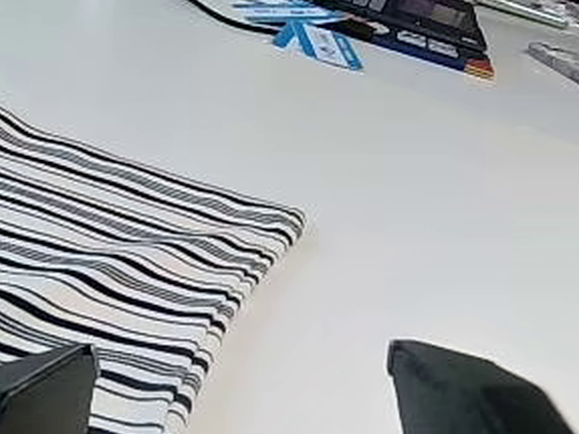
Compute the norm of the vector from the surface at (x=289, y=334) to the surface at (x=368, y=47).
472mm
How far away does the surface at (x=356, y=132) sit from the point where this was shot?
423mm
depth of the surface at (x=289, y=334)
221mm
